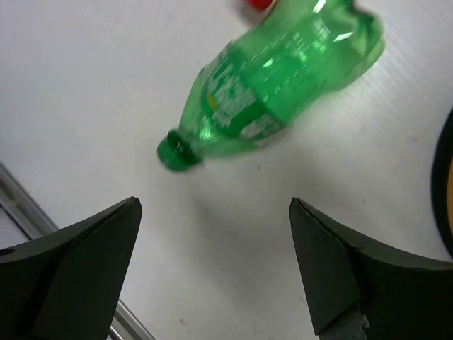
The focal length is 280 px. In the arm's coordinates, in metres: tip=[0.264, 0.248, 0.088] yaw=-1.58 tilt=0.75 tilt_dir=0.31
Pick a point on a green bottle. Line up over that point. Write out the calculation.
Green bottle: pixel (276, 92)
Spot straight below the gripper: (245, 178)
Gap right in the picture ≈ 0.028 m
Gap up in the picture ≈ 0.060 m
Picture right, in the arm's axes = (cos(yaw), sin(yaw)) = (cos(-1.58), sin(-1.58)) = (-0.009, -1.000)
Picture up, in the arm's axes = (-sin(yaw), cos(yaw)) = (1.000, -0.009)
Move = gap right · picture right + gap up · picture up = 0.028 · (-0.009, -1.000) + 0.060 · (1.000, -0.009) = (0.060, -0.029) m
Target = tip + move = (0.264, 0.248) + (0.060, -0.029) = (0.324, 0.219) m
Length of the move = √(0.060² + (-0.029)²) = 0.067 m
Lined up before moving (within 0.02 m)? 0.067 ≥ 0.02, so no
